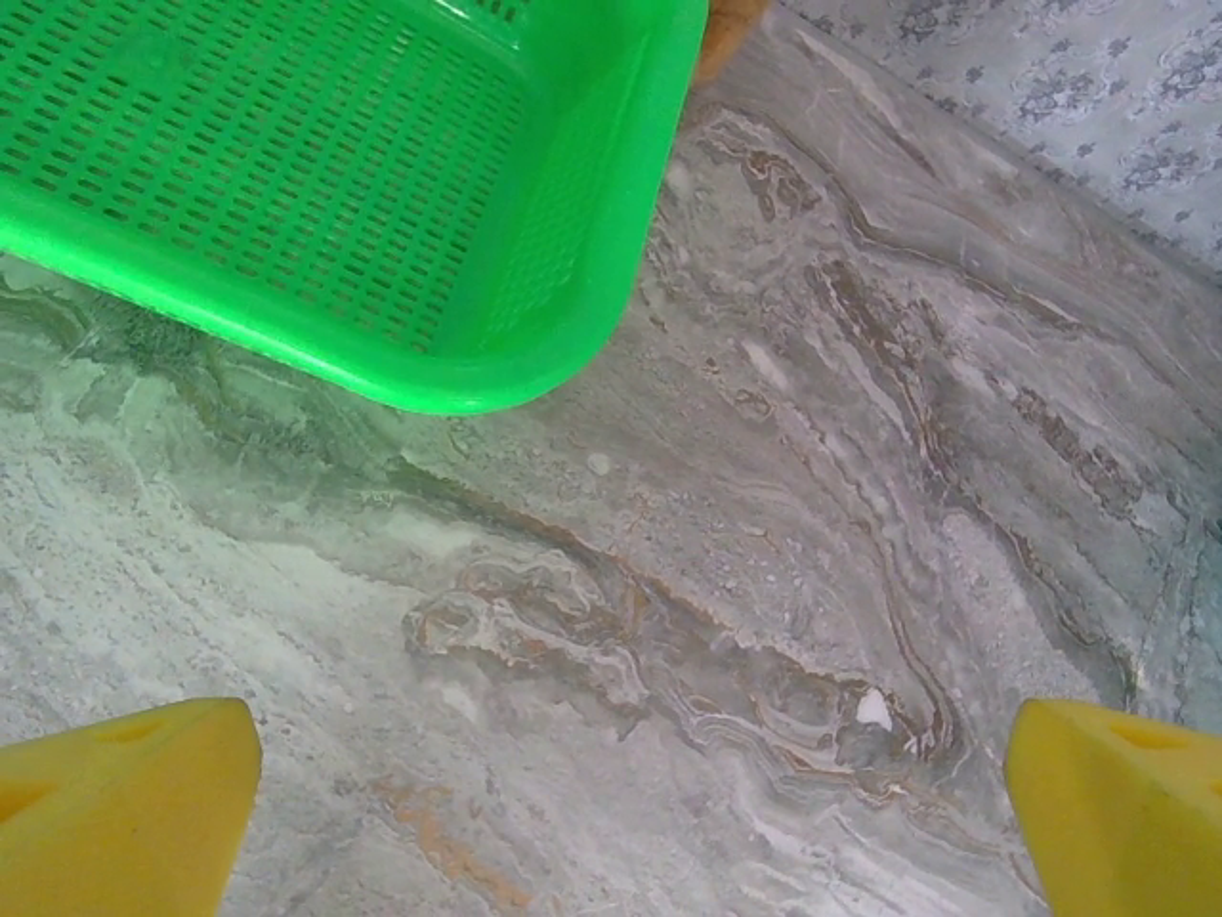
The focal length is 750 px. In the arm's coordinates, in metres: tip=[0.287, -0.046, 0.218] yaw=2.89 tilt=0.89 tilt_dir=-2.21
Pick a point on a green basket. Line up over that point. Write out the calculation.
Green basket: pixel (396, 195)
Going straight down, the gripper lands at: (387, 736)
Error right in the image: about -0.022 m
Error up in the image: about 0.218 m
Image right, in the arm's axes = (cos(yaw), sin(yaw)) = (cos(2.89), sin(2.89)) = (-0.969, 0.249)
Image up, in the arm's axes = (-sin(yaw), cos(yaw)) = (-0.249, -0.969)
Move = error right * image right + error up * image up = -0.022 * (-0.969, 0.249) + 0.218 * (-0.249, -0.969) = (-0.033, -0.217) m
Goal = tip + move = (0.287, -0.046) + (-0.033, -0.217) = (0.254, -0.263) m
Distance to move = sqrt((-0.033)^2 + (-0.217)^2) = 0.219 m
Lined up already (within 0.02 m)? 0.219 >= 0.02, so no
